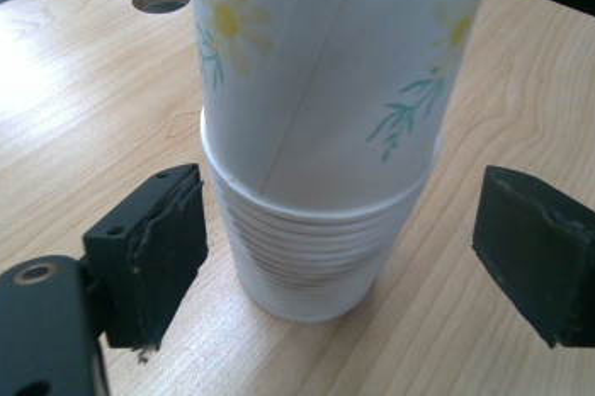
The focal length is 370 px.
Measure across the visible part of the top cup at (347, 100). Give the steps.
Actual span ~ 4.9 cm
Edge pixels: (204, 100), (446, 100)
Span in pixels = 446 - 204 = 242 px
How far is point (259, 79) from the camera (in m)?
0.063
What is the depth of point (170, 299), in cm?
8.2
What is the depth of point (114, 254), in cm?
6.7
